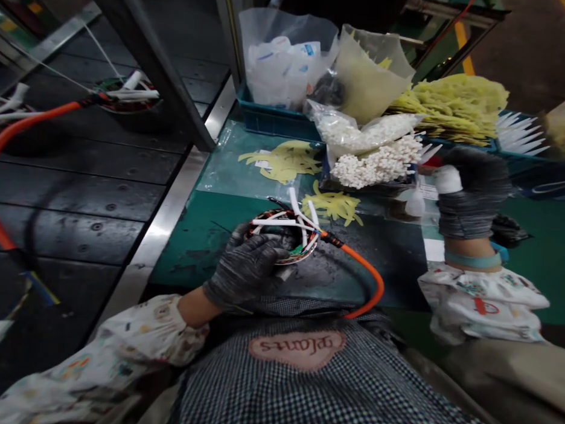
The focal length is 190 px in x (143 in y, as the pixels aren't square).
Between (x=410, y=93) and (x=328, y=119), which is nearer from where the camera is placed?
(x=328, y=119)

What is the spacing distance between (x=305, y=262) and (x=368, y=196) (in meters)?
0.239

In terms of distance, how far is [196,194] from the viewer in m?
0.386

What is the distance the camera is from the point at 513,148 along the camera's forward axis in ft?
1.326

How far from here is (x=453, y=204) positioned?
21.3cm

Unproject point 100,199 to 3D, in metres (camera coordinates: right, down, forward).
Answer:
(-0.345, -0.031, 0.389)

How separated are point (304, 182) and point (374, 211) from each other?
0.178 meters

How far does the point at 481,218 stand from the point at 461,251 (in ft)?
0.201

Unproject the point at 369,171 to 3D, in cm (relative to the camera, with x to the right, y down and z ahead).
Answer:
(14.0, -8.7, 29.3)

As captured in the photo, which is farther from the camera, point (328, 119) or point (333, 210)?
point (333, 210)

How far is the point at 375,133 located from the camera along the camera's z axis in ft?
0.911

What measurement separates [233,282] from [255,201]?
202 mm

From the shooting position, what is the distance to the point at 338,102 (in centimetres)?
35.7

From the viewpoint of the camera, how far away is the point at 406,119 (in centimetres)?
28.2

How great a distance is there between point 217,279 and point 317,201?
26.0cm

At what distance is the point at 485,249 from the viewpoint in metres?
0.218

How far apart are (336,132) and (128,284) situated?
0.471 meters

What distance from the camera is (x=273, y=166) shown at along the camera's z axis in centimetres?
42.5

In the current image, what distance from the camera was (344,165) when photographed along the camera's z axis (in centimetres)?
29.4

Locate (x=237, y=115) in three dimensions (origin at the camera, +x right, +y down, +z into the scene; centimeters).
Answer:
(-10.7, -31.4, 47.5)
